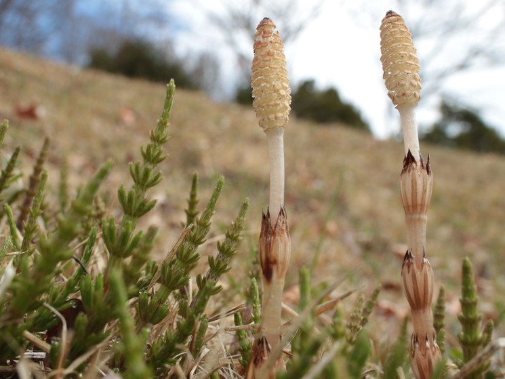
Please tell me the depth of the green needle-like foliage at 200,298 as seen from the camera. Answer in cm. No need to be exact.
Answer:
It's 12 cm away.
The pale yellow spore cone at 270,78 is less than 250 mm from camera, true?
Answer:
Yes.
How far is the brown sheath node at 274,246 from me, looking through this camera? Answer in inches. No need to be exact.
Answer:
The camera is 5 in from the brown sheath node at 274,246.
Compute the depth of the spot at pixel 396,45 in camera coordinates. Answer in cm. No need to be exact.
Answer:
Roughly 12 cm from the viewpoint.
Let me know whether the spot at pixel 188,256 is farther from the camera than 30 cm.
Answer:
No.
